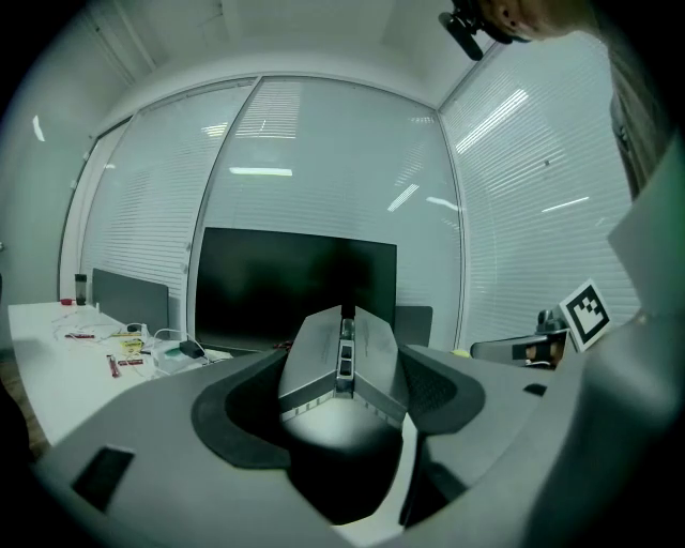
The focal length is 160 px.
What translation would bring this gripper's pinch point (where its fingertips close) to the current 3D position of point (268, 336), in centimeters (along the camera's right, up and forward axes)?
(-21.3, -13.1, 29.9)

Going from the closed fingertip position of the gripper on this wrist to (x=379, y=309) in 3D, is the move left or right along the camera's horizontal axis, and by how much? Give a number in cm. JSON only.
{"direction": "right", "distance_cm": 10.8}

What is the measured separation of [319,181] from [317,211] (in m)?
0.144

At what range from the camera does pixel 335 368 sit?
0.271ft

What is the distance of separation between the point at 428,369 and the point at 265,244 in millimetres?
462

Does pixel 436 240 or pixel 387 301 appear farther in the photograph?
pixel 436 240

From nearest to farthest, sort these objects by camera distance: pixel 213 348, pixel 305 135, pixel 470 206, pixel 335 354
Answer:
pixel 335 354 → pixel 213 348 → pixel 305 135 → pixel 470 206

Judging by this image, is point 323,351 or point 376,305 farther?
point 376,305

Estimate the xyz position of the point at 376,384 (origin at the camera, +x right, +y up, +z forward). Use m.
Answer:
(0.019, -0.061, 0.075)

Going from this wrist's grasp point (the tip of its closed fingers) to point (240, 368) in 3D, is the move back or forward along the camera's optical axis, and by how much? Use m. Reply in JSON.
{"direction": "back", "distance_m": 0.045}

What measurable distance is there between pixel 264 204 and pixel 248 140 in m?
0.393

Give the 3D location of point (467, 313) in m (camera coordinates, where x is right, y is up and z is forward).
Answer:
(0.639, -0.217, 0.687)

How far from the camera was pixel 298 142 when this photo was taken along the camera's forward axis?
0.636 meters

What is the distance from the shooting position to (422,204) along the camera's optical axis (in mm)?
720

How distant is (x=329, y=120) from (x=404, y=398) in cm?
106.5

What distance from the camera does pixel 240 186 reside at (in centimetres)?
57.9

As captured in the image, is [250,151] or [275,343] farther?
[250,151]

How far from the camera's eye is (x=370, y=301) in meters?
0.479

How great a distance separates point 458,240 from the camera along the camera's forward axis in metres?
0.745

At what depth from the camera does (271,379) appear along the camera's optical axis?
3.03 inches

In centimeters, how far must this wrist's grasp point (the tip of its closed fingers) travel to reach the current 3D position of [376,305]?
38.8

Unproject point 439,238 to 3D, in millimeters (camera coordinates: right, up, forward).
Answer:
(485, 161, 722)

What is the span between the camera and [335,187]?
0.649m

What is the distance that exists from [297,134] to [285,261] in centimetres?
67.9

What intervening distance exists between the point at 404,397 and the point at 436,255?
77.9 cm

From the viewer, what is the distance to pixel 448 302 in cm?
70.7

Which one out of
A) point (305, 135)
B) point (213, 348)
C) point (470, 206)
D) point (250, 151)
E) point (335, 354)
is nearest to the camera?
point (335, 354)
